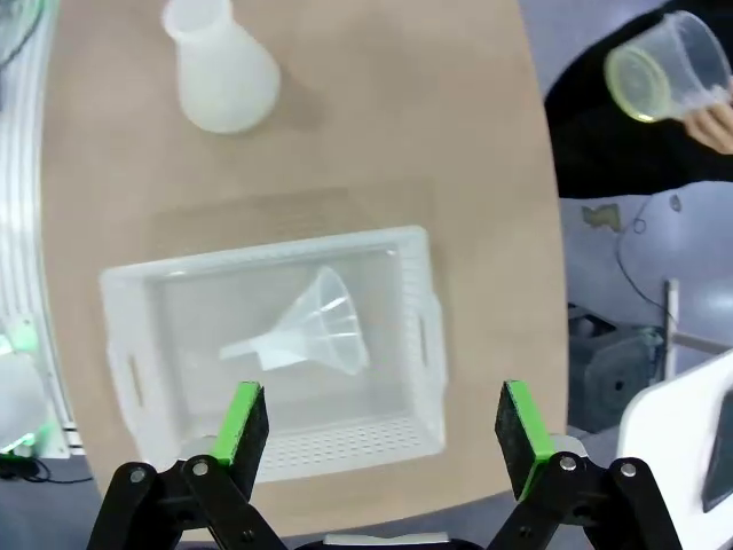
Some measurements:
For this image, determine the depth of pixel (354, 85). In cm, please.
approximately 40.3 cm
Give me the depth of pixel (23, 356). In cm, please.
approximately 46.1 cm
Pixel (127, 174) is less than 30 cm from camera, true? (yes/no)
no
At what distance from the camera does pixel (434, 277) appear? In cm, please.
approximately 42.9 cm
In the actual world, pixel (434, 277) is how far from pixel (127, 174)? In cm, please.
approximately 34.4 cm
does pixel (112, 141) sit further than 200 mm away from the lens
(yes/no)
yes
